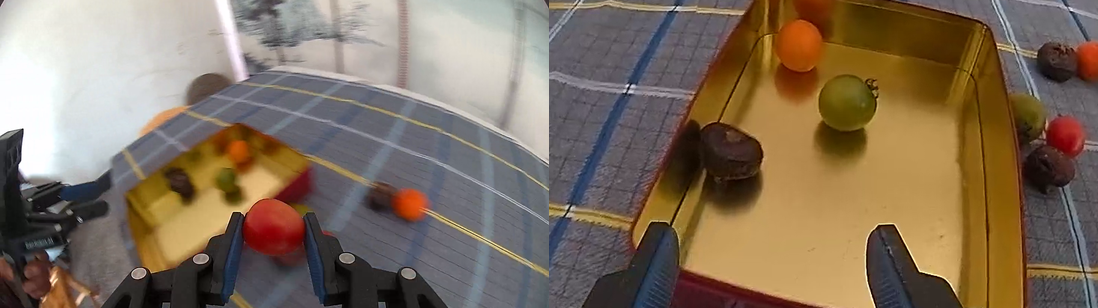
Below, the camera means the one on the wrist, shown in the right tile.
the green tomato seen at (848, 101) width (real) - 0.037 m.
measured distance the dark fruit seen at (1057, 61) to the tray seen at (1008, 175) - 0.177 m.
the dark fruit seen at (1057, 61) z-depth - 0.334 m.
